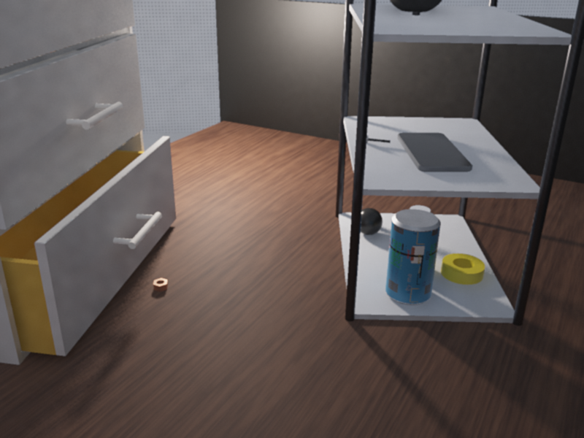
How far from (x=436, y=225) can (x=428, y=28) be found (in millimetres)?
253

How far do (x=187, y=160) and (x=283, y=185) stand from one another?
274mm

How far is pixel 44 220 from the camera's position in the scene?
991 millimetres

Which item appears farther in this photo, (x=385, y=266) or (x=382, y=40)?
(x=385, y=266)

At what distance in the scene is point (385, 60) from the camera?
54.95 inches

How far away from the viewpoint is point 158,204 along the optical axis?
98.0cm

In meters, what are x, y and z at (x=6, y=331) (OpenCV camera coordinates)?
(-0.338, 0.133, 0.701)

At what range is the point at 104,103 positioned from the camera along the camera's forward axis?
85.9 centimetres

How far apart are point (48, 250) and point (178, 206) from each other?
494 millimetres

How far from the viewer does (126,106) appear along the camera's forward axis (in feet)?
3.057

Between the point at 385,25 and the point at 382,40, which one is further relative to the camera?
the point at 385,25

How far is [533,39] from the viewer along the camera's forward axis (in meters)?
0.652

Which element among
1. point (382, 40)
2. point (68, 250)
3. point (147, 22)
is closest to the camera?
point (382, 40)

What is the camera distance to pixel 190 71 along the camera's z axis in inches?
136.26

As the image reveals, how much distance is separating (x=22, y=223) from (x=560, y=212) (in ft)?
3.168

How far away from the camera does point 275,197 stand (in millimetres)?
1195

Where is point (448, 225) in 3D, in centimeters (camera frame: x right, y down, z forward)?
(28.2, 1.2, 106.7)
